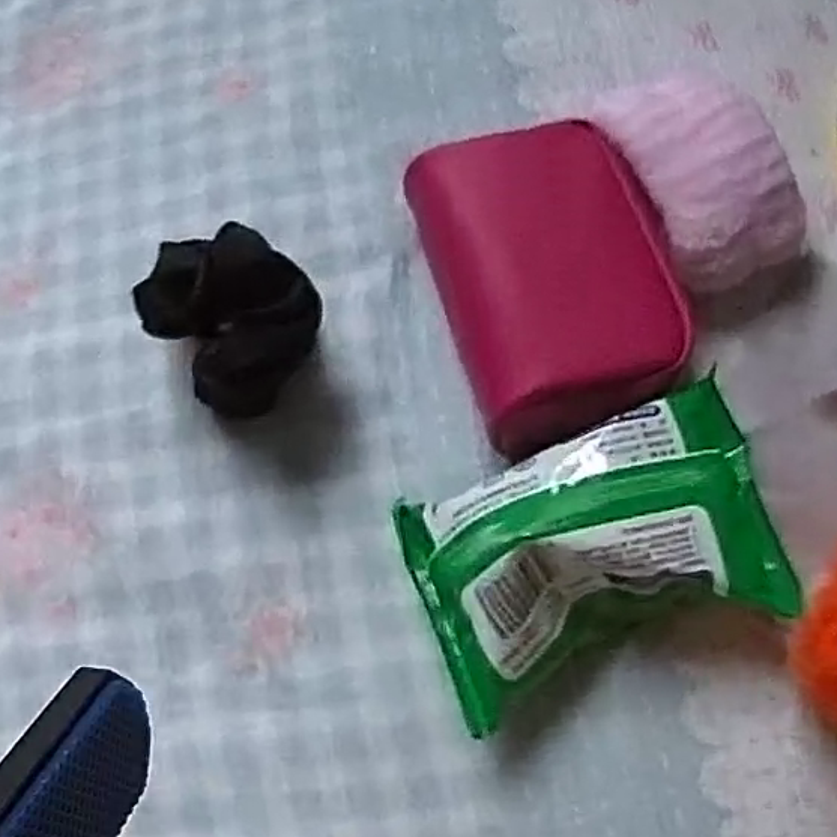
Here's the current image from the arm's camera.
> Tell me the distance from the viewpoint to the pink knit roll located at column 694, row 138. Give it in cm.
It's roughly 28.7 cm from the lens.
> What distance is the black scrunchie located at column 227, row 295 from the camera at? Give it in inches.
Estimated at 10.5 in.
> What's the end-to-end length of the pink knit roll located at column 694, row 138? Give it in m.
About 0.075 m.
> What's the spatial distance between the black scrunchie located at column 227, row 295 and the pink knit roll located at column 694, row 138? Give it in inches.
The distance is about 6.1 in.
